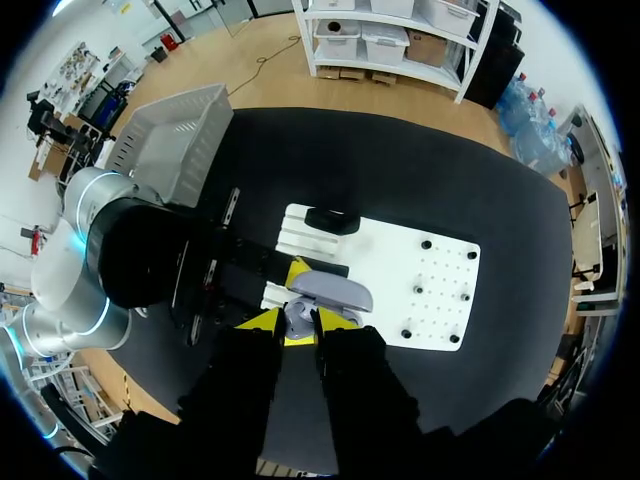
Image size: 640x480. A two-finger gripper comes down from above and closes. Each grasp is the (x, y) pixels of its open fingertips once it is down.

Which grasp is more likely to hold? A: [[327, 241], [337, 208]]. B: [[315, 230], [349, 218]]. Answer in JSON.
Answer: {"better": "A", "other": "too_narrow"}

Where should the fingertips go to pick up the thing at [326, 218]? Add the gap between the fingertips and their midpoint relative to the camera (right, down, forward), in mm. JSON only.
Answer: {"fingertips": [[328, 242], [337, 207]], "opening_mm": 48, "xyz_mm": [33, -11, 272]}

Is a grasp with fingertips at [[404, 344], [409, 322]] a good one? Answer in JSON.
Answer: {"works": true}

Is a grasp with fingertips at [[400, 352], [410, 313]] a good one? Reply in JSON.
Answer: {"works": true}

